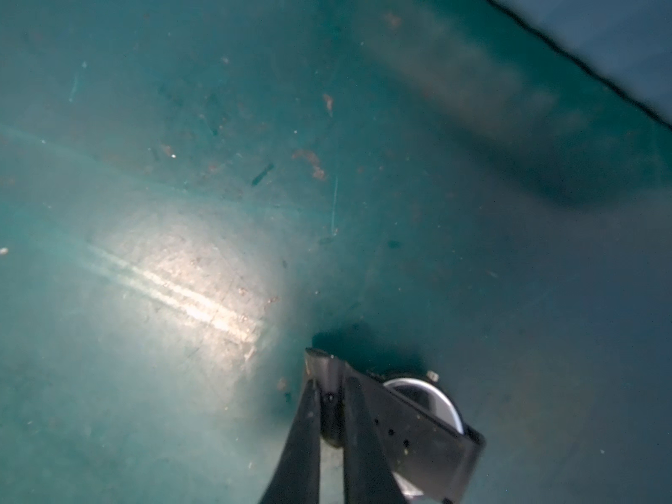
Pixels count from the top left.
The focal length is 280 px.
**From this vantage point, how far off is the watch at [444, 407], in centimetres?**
approximately 10.4 centimetres

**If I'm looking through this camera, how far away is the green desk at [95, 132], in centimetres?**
approximately 10.4 centimetres

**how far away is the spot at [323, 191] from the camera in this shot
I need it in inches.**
approximately 4.3 inches

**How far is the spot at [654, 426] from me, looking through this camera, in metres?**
approximately 0.123 metres

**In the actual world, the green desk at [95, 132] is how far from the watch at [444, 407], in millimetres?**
approximately 162 millimetres

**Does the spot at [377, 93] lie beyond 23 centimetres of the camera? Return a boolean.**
false

